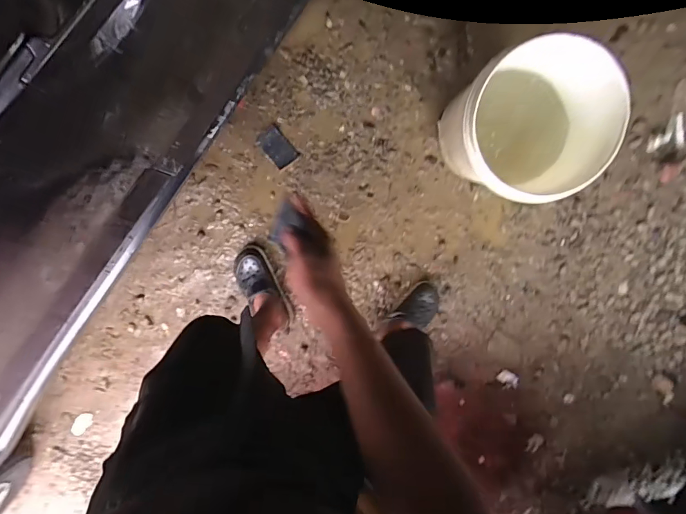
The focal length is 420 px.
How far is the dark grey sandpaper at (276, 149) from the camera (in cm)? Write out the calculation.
Edges: (264, 129), (290, 164)
Physical size: about 11.9 cm
Size in pixels = sqrt((290 - 264)^2 + (164 - 129)^2) = 44 px
Depth = focal length * physical size / size in pixels = 420 * 11.9 / 44 = 113.6 cm
